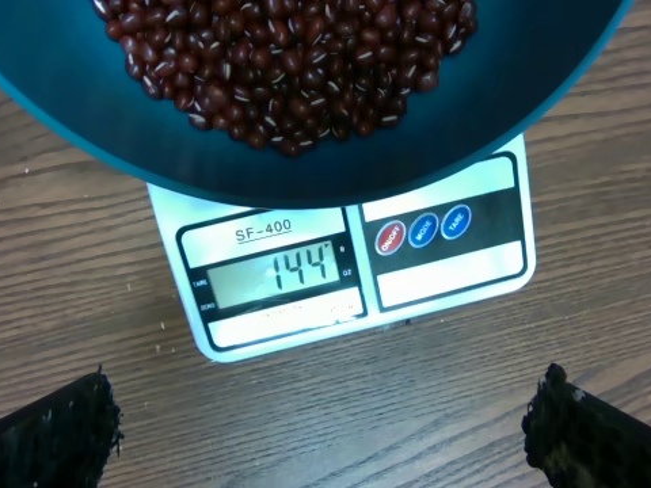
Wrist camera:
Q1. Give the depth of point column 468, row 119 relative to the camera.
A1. 13cm

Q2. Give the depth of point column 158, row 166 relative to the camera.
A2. 10cm

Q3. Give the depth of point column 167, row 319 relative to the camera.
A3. 20cm

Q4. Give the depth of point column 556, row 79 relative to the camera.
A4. 10cm

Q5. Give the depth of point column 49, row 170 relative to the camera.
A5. 19cm

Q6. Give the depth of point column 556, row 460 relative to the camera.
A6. 9cm

